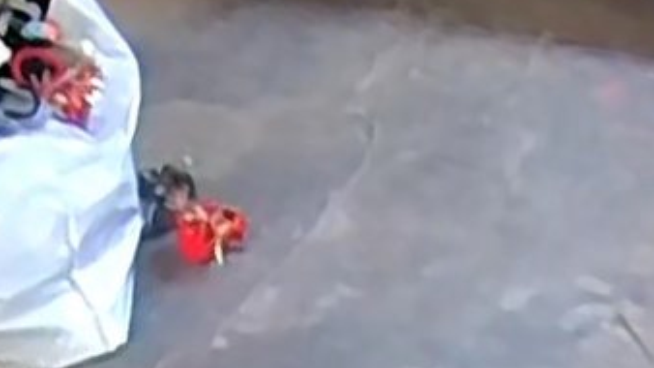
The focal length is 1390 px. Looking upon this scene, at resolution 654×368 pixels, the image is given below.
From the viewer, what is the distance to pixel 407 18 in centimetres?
132.8

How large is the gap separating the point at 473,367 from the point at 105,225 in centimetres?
28.7

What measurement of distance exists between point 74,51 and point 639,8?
1.719ft

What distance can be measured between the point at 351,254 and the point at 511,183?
142 millimetres

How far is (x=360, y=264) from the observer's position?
1.02 meters

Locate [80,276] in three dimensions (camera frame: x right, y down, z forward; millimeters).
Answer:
(-173, 64, 975)

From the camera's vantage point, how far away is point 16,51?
3.495 feet

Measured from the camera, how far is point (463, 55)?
1.24 m

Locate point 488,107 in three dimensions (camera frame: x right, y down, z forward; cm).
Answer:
(13.6, -6.4, 116.3)

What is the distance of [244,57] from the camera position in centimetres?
131.6

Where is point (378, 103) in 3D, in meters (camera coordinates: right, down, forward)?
(0.045, -0.070, 1.203)

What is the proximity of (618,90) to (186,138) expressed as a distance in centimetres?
36.7

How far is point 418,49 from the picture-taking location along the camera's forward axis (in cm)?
127.0

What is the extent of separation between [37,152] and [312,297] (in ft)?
0.72

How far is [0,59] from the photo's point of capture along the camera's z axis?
1053 millimetres

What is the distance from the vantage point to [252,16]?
139.5 centimetres

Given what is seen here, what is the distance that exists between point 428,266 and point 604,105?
0.825ft

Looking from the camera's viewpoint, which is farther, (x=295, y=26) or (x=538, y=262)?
(x=295, y=26)

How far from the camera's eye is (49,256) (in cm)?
96.1

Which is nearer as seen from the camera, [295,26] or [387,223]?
[387,223]
